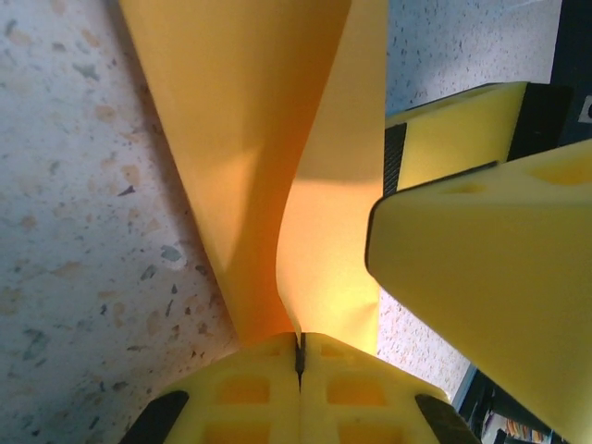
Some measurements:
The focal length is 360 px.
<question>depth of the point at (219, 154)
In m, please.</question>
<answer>It's about 0.075 metres away.</answer>
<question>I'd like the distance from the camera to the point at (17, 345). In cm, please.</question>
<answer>The depth is 5.7 centimetres.</answer>
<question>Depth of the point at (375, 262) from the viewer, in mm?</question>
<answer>About 62 millimetres.</answer>
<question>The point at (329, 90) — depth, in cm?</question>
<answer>It's roughly 8.5 centimetres from the lens.</answer>
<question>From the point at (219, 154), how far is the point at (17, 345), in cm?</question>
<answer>Straight line: 4.8 centimetres.</answer>
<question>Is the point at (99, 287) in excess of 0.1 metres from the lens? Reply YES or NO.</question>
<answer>NO</answer>
